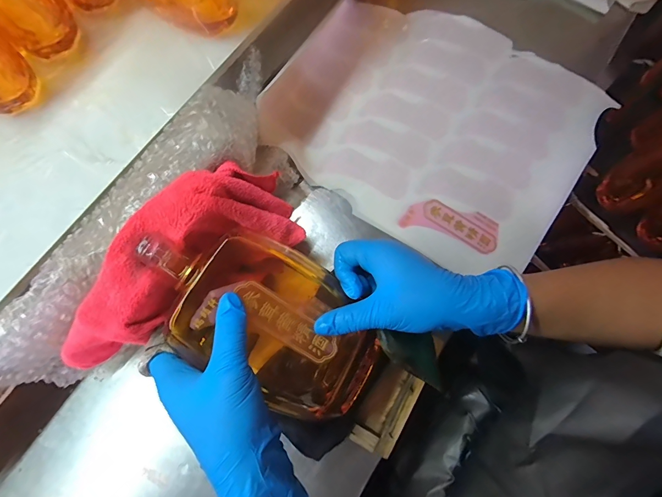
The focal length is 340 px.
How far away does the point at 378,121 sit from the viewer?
41.3cm

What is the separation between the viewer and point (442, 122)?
0.411 meters

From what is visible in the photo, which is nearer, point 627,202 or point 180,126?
point 180,126

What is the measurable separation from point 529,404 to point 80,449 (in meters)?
0.415

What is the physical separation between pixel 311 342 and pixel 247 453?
0.277 feet

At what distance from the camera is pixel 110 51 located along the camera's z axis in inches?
12.09

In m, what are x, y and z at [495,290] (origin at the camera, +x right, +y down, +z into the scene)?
(0.124, 0.031, 0.257)

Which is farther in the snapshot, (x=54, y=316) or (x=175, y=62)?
(x=175, y=62)

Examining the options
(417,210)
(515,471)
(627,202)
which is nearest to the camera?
(515,471)

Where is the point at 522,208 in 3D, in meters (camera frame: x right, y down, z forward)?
(0.216, -0.045, 0.384)

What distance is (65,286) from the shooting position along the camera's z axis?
24.3 cm

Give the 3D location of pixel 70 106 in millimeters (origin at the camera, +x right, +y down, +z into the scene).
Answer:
(-224, -122, 292)

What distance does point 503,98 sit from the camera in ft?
1.404

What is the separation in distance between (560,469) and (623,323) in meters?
0.136

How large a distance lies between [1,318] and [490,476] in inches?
13.79

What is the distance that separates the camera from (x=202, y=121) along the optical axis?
28.2 cm

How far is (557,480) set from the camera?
18.9 centimetres

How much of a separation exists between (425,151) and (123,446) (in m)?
0.453

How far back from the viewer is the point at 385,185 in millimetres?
397

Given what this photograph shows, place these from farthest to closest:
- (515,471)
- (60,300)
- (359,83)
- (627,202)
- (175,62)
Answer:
(627,202)
(359,83)
(175,62)
(60,300)
(515,471)

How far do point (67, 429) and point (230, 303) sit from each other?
272 mm

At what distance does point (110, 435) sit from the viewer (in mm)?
342

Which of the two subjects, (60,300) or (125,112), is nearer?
(60,300)
